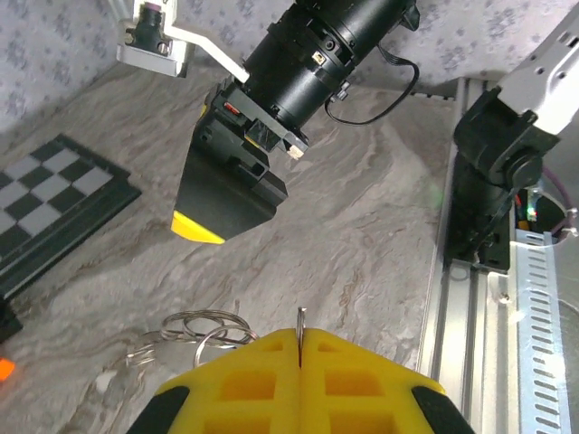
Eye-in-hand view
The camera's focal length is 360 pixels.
<question>Report the depth value at point <526, 329>. (in millimeters) Tell me briefly.</question>
<answer>Close to 358 mm.</answer>
<question>Looking at this photo, is point <392, 404> or point <346, 153> farther from where the picture was taken? Answer in a sentence.</question>
<answer>Point <346, 153>, it's more distant.</answer>
<question>Quick one: point <110, 361> nearer the lens than point <300, 353>? (Y/N)</question>
<answer>N</answer>
<question>which is deeper point <179, 363> or point <171, 162>
Tell me briefly.</question>
<answer>Point <171, 162>, I'd say.</answer>
